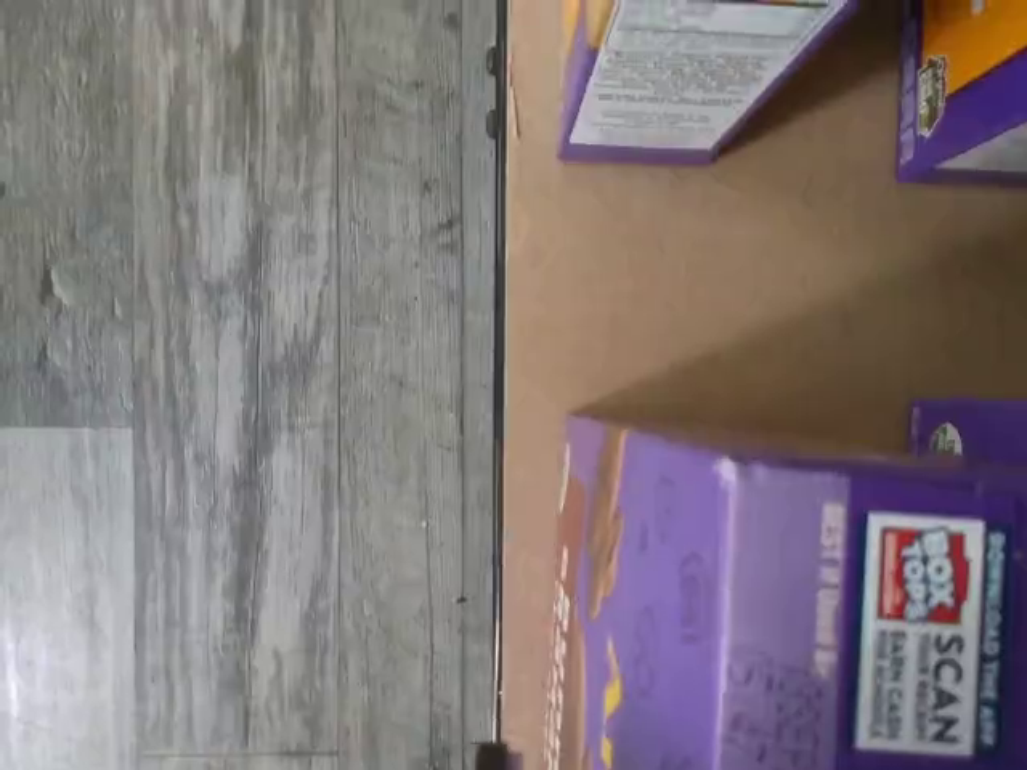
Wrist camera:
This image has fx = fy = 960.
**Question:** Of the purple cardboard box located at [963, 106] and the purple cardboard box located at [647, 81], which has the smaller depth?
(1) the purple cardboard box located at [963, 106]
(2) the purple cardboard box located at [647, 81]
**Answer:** (2) the purple cardboard box located at [647, 81]

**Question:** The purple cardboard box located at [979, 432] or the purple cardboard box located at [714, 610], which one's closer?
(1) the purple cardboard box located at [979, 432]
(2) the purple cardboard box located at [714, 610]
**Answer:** (2) the purple cardboard box located at [714, 610]

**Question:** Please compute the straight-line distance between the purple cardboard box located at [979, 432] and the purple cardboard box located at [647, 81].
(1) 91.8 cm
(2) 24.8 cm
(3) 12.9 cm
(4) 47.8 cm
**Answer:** (3) 12.9 cm

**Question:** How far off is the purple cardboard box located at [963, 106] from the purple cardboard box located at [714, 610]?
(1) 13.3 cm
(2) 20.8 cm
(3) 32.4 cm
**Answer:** (2) 20.8 cm

